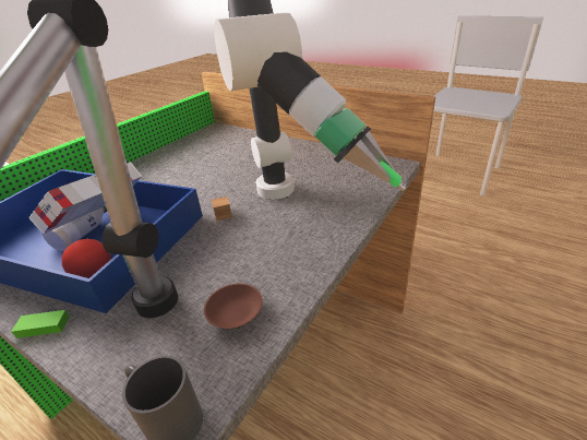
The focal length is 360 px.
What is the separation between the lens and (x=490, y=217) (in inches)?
71.36

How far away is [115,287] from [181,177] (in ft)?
1.48

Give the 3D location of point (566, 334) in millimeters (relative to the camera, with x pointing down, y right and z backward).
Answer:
(404, 965, -1232)

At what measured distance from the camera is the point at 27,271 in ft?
2.10

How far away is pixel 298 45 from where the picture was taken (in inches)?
14.78

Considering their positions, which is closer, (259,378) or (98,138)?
(98,138)

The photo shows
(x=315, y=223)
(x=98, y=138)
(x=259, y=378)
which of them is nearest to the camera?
(x=98, y=138)

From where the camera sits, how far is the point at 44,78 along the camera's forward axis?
0.36 meters

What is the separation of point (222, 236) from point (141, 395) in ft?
1.26

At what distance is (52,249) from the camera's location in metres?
0.78

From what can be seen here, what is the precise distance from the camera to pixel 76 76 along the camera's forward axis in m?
0.43

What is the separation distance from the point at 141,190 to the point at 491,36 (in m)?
2.01

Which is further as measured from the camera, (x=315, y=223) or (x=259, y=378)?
(x=315, y=223)

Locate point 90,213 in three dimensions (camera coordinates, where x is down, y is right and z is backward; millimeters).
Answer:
(-15, -443, -803)

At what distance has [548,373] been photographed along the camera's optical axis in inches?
44.28

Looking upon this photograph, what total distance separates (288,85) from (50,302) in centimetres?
58.8

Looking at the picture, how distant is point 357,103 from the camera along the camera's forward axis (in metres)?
1.01

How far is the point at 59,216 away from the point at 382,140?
807 mm

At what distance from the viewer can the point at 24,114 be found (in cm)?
33.8

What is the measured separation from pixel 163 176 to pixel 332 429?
0.88 metres

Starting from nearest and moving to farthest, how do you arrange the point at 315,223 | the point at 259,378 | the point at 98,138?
the point at 98,138 → the point at 259,378 → the point at 315,223

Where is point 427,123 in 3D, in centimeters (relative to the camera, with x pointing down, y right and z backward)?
(-25.6, 35.6, -93.4)
